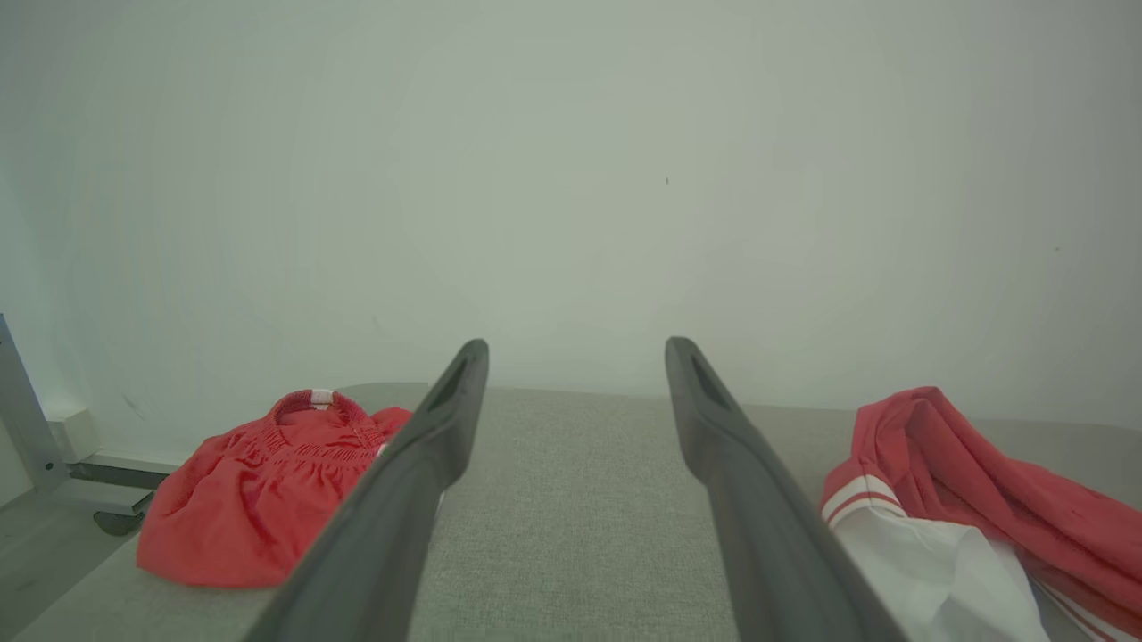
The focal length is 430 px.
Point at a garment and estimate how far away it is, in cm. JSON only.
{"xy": [247, 500], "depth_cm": 28.0}
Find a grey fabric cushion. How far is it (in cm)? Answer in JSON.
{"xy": [573, 549], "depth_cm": 27.9}
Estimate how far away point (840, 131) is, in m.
0.539
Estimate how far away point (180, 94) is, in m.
0.548
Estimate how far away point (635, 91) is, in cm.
53.4
